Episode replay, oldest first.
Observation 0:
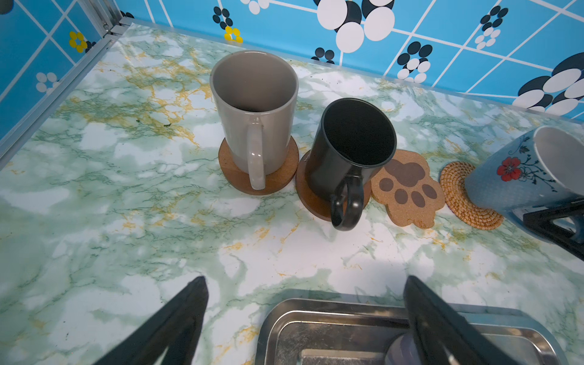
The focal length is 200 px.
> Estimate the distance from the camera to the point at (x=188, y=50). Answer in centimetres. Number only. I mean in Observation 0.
37.3
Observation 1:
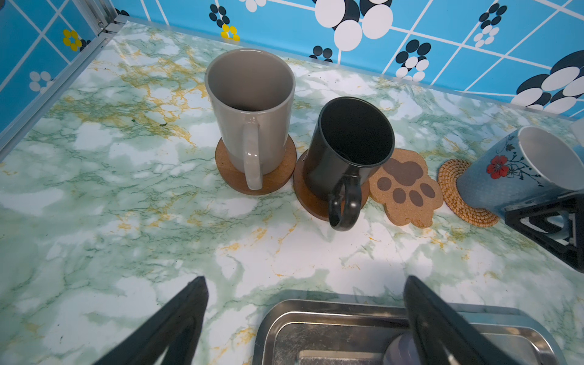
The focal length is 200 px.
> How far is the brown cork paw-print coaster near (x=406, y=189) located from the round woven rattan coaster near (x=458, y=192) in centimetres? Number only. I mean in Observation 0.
9.1
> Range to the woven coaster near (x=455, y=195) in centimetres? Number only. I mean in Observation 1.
31.6
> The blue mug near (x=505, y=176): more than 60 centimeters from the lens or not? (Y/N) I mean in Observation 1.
N
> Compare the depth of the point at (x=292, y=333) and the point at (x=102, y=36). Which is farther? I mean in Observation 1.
point at (x=102, y=36)
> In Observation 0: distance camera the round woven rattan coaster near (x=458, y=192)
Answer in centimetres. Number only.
32.2
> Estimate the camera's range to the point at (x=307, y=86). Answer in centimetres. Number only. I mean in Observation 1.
37.8
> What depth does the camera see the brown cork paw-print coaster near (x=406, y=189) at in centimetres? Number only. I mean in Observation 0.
30.7
